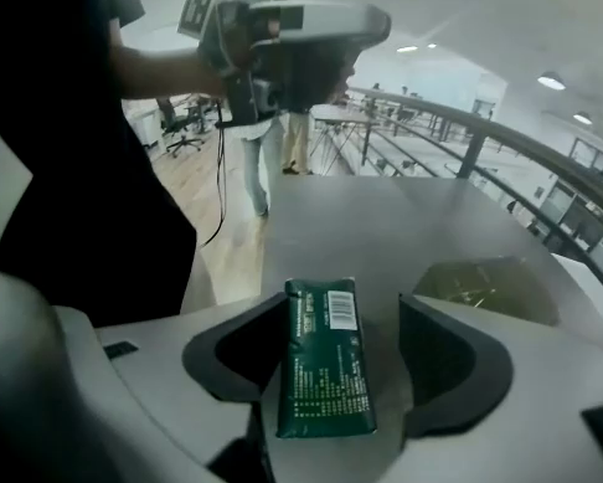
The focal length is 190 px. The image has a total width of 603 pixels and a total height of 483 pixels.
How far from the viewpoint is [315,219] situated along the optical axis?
1.459 ft

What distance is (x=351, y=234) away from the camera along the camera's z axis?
1.342 ft

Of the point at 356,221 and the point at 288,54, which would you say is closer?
the point at 288,54

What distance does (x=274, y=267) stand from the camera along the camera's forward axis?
1.151ft

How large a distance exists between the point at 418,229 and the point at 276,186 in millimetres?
413

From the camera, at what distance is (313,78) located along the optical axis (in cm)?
16.2

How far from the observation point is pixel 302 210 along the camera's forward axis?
0.467 metres

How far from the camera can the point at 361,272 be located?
13.34 inches

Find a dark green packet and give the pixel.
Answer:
(324, 371)

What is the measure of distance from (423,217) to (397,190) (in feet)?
0.468

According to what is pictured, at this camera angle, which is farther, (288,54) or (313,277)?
(313,277)

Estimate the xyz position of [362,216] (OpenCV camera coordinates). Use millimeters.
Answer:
(153, -60, 451)

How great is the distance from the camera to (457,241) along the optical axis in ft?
1.246

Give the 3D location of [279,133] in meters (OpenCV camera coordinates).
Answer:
(-0.173, -0.732, 1.176)

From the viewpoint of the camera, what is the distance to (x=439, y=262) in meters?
0.340

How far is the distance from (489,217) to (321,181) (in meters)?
0.594

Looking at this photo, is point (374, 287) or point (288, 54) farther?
point (374, 287)

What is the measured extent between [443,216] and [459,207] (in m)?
0.117
